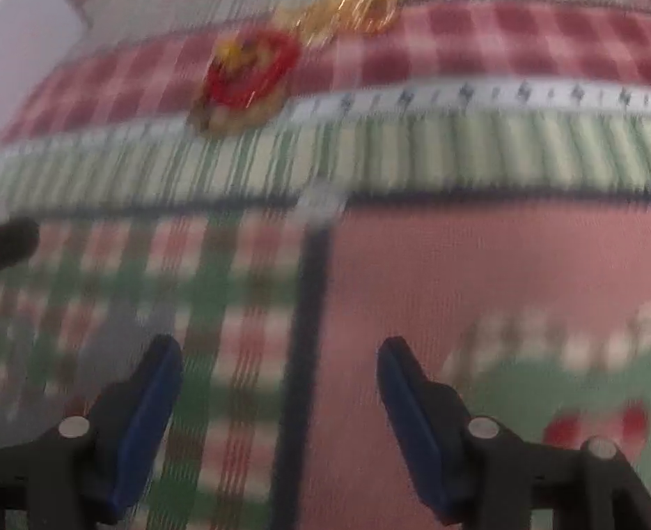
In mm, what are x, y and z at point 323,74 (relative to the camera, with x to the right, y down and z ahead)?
(1, -111, 234)

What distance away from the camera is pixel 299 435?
15.7 centimetres

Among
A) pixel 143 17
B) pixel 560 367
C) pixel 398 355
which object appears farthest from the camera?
pixel 143 17

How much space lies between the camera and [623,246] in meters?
0.158

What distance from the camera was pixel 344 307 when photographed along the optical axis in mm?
175

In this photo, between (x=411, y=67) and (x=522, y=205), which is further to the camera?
(x=411, y=67)

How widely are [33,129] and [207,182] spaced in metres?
0.201

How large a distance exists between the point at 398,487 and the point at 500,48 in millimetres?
233

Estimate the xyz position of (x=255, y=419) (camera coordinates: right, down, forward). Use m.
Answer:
(-0.027, 0.062, 0.163)

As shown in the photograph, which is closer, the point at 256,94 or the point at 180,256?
the point at 180,256

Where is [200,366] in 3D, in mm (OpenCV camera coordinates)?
(-53, 44, 176)

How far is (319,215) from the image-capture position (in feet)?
0.637

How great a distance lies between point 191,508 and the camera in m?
0.151

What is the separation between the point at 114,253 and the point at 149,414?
0.499 ft

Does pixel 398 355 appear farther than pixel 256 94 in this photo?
No

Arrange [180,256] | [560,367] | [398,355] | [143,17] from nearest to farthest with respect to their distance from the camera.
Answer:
[398,355], [560,367], [180,256], [143,17]

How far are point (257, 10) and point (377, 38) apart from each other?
4.19 inches

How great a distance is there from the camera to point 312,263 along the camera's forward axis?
7.29 inches

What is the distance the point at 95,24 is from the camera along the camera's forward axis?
1.104 ft

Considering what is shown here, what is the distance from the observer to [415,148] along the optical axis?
199 millimetres

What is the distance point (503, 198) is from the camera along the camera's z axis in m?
0.179

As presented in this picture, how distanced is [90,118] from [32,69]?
12.8 centimetres

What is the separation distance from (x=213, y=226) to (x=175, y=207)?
0.094ft
